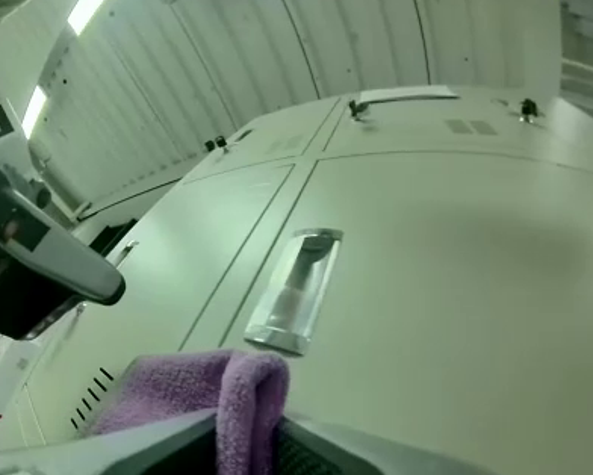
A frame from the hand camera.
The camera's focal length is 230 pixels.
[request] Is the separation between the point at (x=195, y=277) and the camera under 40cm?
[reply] yep
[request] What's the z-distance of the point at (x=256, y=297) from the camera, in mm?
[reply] It's 157mm away.
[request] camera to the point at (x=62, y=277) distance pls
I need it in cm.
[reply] I'd estimate 9cm.
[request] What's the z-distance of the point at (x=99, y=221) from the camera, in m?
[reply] 3.16m.
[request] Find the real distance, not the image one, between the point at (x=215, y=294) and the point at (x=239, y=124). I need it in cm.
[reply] Approximately 209cm.
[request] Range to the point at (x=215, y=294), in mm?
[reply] I'd estimate 169mm.
